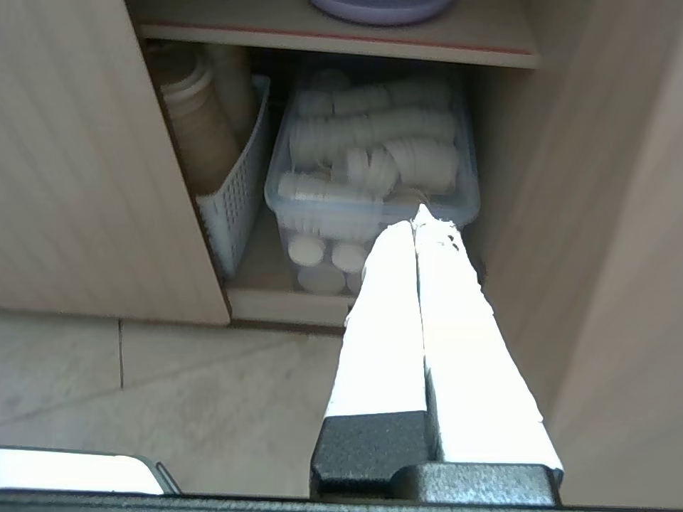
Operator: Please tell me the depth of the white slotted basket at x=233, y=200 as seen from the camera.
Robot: The depth is 747 millimetres.
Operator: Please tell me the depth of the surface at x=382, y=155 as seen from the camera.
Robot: The depth is 712 millimetres.
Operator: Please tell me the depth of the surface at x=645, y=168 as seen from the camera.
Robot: The depth is 306 millimetres.
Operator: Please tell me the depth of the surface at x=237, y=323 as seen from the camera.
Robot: The depth is 865 millimetres.
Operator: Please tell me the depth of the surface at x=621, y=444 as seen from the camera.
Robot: The depth is 347 millimetres.
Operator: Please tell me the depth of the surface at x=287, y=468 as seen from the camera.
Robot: The depth is 700 millimetres.
